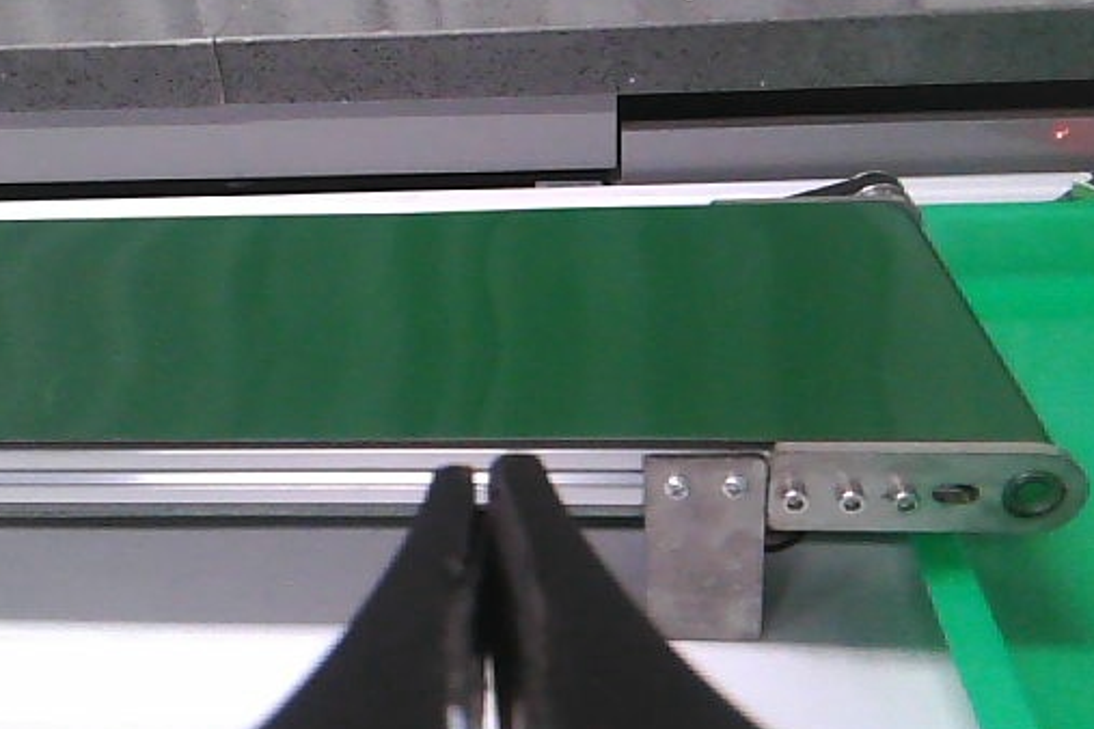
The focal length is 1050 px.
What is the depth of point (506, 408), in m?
0.32
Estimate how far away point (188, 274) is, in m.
0.41
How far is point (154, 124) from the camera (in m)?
0.62
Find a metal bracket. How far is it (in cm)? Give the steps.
Pixel: (706, 501)
Edge pixels: (648, 546), (762, 546)
Span in the image = 762 - 648 = 114 px
Real span: about 3.3 cm
Distance from the camera = focal length * real span / span in the image = 1050 * 3.3 / 114 = 30.4 cm
